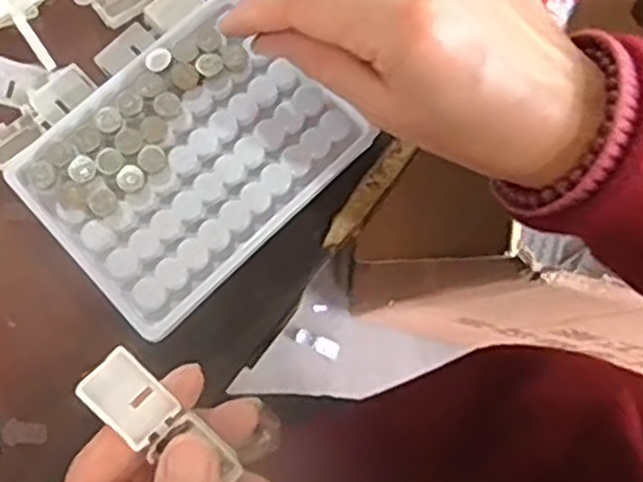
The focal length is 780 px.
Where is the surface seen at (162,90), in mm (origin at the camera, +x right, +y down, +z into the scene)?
(-67, -63, 314)

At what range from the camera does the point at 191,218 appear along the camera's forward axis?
0.313 m

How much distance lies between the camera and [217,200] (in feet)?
1.034

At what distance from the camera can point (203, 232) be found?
1.023ft

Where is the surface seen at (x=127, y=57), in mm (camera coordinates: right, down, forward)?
(-87, -82, 331)

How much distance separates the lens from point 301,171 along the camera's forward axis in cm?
32.2

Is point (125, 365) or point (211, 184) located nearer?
point (125, 365)

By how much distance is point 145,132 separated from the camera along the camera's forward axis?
1.017ft

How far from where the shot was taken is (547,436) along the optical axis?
1.381ft

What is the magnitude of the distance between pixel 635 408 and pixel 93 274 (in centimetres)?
28.8

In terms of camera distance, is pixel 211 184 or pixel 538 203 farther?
pixel 211 184

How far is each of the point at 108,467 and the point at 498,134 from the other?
0.164 metres

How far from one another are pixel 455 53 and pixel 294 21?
55mm

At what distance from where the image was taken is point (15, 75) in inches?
12.42

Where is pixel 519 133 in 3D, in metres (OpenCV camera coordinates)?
(0.063, -0.036, 0.263)

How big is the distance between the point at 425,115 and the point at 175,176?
108 mm

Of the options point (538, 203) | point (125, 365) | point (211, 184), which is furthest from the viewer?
point (211, 184)

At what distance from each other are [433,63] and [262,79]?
101mm

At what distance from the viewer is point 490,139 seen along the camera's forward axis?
266mm

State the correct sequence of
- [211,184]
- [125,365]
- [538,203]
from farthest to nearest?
[211,184], [538,203], [125,365]

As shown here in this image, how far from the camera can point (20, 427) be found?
0.991 ft

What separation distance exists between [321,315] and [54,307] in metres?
0.772
